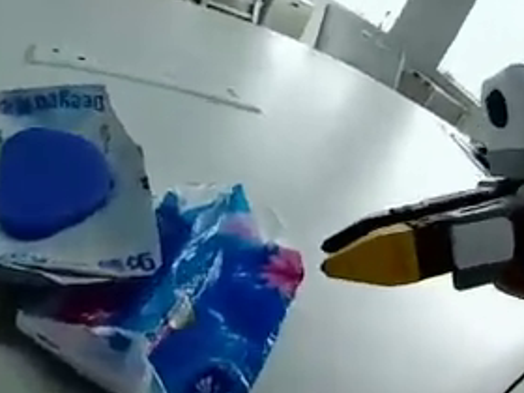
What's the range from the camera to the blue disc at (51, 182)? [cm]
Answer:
21.5 centimetres.
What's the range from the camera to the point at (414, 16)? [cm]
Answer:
282.5 centimetres.
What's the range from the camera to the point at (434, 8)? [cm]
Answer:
265.4 centimetres.
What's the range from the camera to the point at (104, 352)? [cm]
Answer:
12.8 centimetres.
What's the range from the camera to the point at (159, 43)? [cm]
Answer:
55.4 centimetres.
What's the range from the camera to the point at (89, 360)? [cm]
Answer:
13.0 centimetres.
